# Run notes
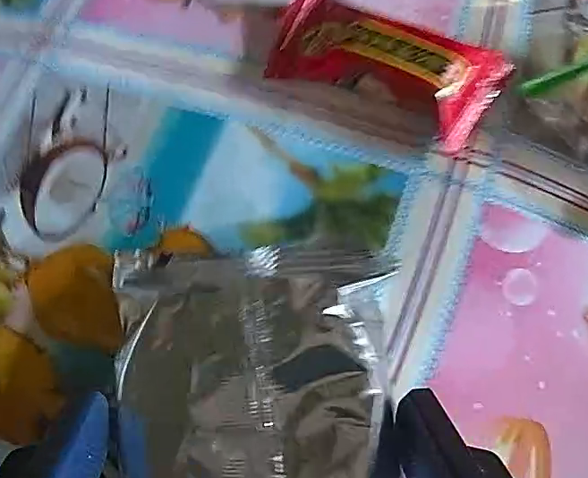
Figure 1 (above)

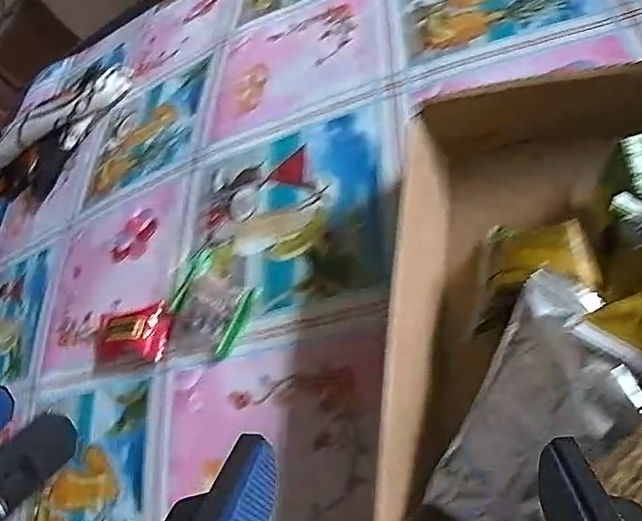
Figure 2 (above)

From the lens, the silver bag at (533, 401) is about 16.9 centimetres away.
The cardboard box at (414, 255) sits 22.8 centimetres from the camera.
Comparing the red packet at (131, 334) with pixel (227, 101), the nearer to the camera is the red packet at (131, 334).
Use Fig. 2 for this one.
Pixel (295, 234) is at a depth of 30.9 centimetres.
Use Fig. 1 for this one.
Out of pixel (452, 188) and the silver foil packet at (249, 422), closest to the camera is the silver foil packet at (249, 422).
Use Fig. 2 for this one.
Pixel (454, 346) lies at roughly 22.7 centimetres from the camera.
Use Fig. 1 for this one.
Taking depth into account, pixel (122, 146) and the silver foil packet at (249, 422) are 9.8 centimetres apart.
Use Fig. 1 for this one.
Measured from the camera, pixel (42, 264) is 15.3 centimetres away.
